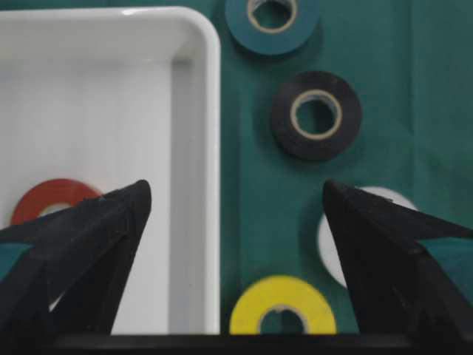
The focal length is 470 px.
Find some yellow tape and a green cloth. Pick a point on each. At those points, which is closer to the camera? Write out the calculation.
Yellow tape: pixel (276, 292), depth: about 33.7 cm
Green cloth: pixel (403, 52), depth: about 37.2 cm
Comparison: 33.7 < 37.2
Closer to the camera: yellow tape
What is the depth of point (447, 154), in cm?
36.1
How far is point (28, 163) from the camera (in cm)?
37.6
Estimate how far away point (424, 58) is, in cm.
37.0
